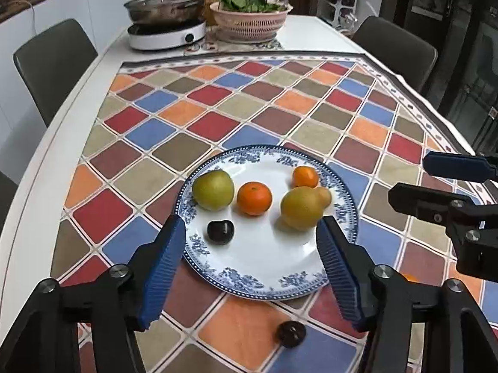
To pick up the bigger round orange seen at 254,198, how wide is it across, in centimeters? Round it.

4

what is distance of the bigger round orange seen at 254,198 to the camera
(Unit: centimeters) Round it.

29

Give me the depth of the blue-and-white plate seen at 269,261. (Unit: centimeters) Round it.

26

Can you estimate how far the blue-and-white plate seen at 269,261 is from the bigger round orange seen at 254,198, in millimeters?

73

